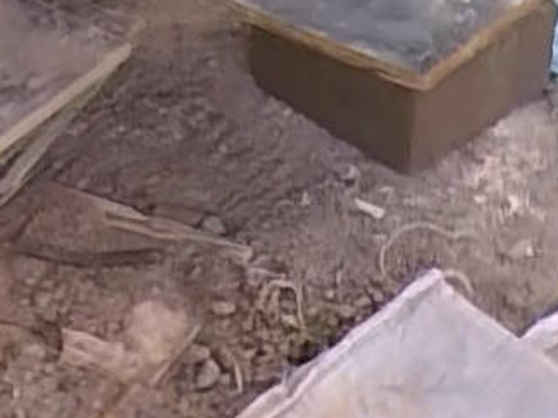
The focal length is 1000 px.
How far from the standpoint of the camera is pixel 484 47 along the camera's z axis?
2.741 feet

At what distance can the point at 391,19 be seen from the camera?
0.814 m

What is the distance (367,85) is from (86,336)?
0.287 m

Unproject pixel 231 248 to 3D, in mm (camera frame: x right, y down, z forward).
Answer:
(-35, 30, 785)

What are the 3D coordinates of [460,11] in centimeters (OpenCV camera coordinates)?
(15.3, -16.6, 81.9)

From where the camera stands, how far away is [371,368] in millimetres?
680

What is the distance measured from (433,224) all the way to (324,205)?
3.55 inches

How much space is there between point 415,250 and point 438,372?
138mm

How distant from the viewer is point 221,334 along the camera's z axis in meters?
0.733

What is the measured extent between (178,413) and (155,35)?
46.9 cm

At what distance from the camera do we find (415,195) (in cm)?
81.7

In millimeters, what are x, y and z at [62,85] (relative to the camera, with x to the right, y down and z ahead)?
(-185, -109, 892)

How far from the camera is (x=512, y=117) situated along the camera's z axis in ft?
2.921

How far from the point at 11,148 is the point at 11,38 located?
0.414ft

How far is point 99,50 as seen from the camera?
90.5cm

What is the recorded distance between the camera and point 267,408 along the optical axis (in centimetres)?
66.6

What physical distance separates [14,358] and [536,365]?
0.363 metres

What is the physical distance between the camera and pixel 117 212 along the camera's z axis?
32.63 inches
